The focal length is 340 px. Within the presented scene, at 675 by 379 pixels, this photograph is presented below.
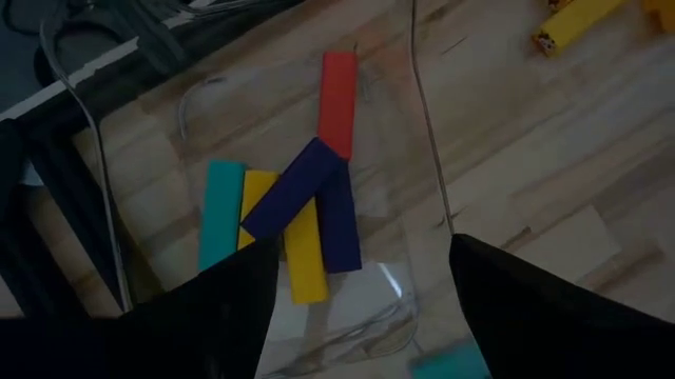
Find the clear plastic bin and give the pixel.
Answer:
(377, 232)

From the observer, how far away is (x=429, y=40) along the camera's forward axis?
0.260 meters

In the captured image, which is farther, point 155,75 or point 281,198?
point 155,75

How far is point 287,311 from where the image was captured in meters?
0.249

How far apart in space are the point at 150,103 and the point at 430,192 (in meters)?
0.220

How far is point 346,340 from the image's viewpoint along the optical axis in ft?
0.819

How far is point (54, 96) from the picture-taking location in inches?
9.30

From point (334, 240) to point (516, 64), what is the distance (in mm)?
193

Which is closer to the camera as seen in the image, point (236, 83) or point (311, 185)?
point (311, 185)

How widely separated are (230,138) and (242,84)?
0.136 feet

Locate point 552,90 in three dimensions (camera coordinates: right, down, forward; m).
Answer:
(0.164, -0.079, 0.261)

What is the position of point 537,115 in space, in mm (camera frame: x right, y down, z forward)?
(151, -59, 260)

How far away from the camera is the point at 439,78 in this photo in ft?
0.850

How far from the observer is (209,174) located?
0.770 feet

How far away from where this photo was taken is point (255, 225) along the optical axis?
221mm

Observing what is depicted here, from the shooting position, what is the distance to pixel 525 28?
262 mm
